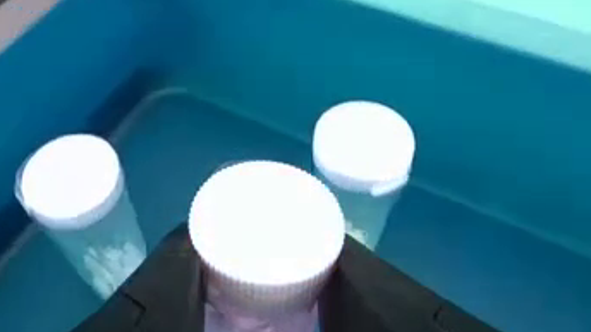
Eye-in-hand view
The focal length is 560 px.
**Find the distance between the pink bottle near (267, 221) and the camera.
A) 16in
B) 8in
C) 4in
D) 35in**
C

**Would a ruler show the white cap near (365, 143) as wider than 0.5in?
A) Yes
B) No**
A

